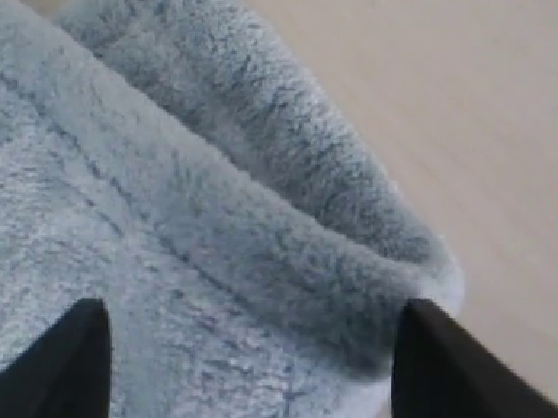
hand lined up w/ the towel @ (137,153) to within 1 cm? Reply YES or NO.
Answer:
NO
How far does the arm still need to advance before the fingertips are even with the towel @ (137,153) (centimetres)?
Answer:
5.2 cm
